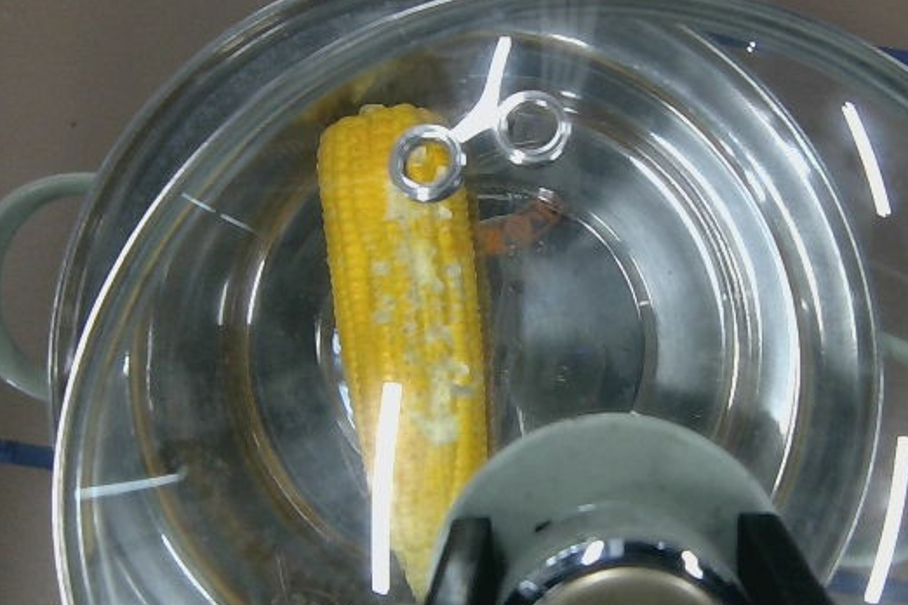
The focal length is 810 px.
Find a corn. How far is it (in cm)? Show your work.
Location: (400, 251)
Edge pixels: (384, 106), (436, 539)
Apparent size = √((436 − 384)² + (539 − 106)²) = 436 px
Physical size ≈ 14.1 cm
Distance from the camera = focal length × physical size ÷ apparent size = 810 × 14.1 ÷ 436 = 26.2 cm
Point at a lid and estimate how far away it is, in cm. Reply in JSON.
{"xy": [736, 225], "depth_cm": 25.9}
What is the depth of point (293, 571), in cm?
23.5
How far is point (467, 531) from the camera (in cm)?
14.8
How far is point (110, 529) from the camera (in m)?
0.197
